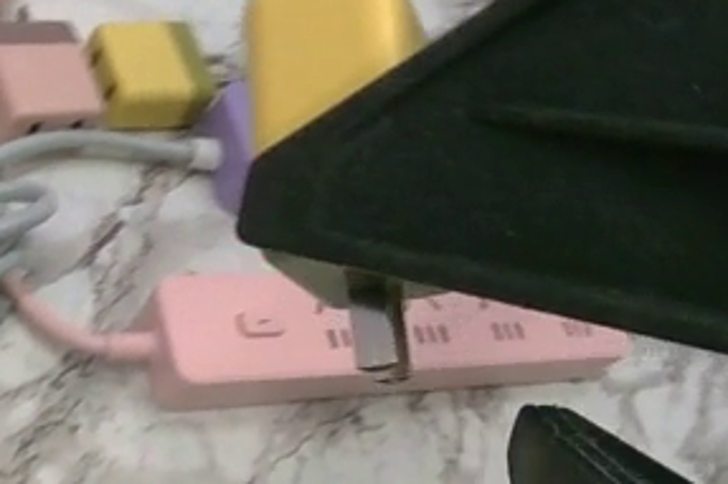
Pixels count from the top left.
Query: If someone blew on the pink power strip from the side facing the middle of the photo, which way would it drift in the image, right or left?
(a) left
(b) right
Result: a
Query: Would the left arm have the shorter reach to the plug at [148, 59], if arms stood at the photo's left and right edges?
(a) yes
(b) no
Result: a
